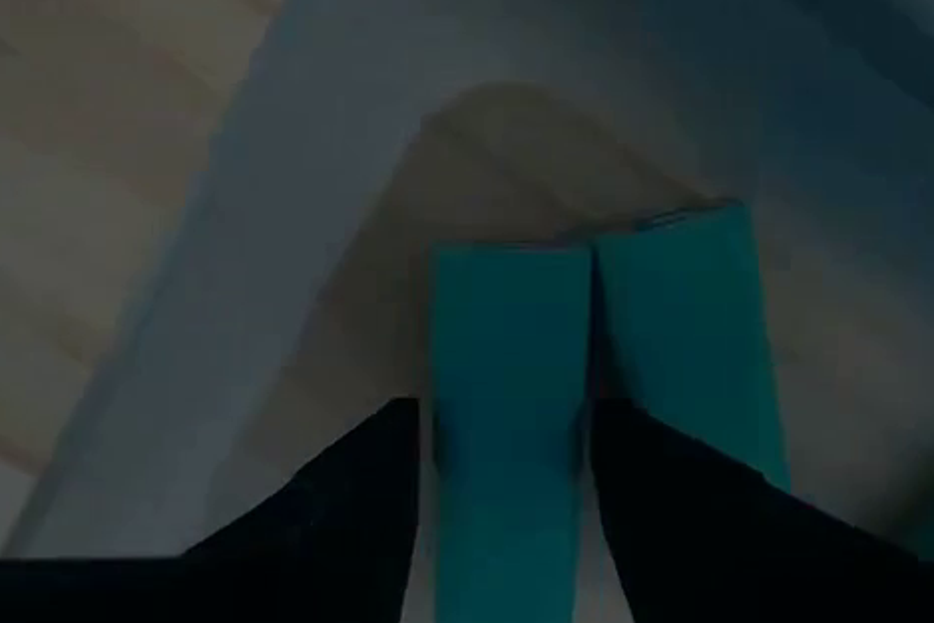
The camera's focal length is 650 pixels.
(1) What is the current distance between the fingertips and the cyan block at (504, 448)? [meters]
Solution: approx 0.006 m
